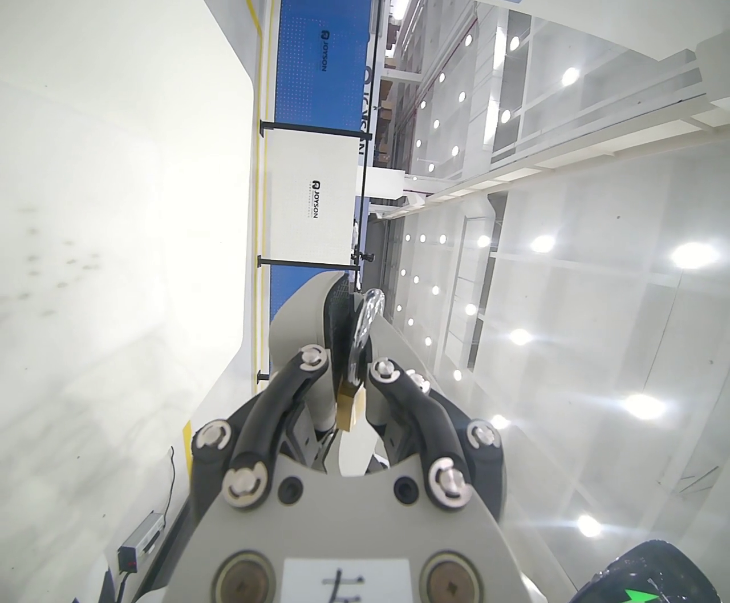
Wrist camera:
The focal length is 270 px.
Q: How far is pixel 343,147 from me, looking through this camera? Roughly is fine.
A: Approximately 293 centimetres.
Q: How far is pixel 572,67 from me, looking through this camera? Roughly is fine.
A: Approximately 498 centimetres.
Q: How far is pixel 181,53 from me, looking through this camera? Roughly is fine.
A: Approximately 28 centimetres.
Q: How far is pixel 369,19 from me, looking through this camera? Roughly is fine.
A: Approximately 257 centimetres.
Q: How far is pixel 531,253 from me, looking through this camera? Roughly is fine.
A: Approximately 678 centimetres.
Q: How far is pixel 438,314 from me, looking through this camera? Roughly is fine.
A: Approximately 1026 centimetres.
